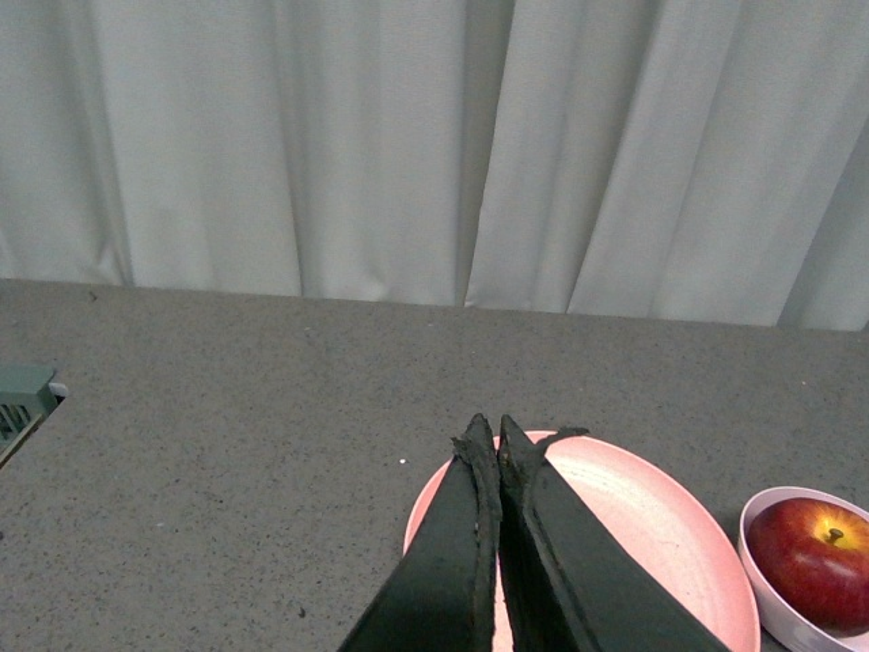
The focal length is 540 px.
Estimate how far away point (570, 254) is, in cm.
64.5
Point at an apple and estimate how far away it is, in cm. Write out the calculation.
Pixel: (807, 544)
Edges: (807, 499), (807, 618)
Span in pixels = 618 - 499 = 119 px
True span: about 7.4 cm
Depth = focal length * true span / span in pixels = 540 * 7.4 / 119 = 33.6 cm
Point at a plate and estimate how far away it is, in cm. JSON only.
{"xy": [649, 512], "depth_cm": 41.6}
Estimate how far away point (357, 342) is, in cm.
59.9
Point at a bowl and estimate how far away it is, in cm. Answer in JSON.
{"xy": [794, 632], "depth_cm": 33.3}
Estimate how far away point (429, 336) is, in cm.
61.8
